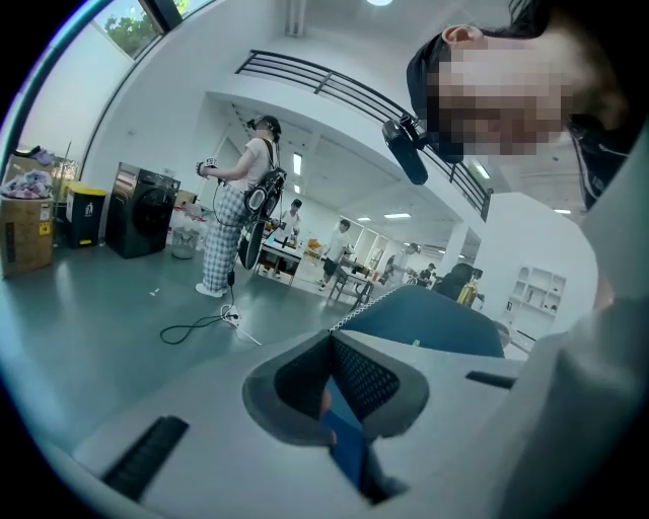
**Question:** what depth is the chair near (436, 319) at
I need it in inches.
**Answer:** Depth: 11 inches.

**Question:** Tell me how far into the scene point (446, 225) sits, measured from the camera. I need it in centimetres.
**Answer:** 350 centimetres.

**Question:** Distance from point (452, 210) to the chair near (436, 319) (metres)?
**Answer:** Around 3.21 metres, point to point.

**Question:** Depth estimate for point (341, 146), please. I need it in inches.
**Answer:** It's about 97 inches away.

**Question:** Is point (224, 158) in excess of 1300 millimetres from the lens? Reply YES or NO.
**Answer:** YES.

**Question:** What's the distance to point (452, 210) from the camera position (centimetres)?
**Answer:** 238 centimetres or so.

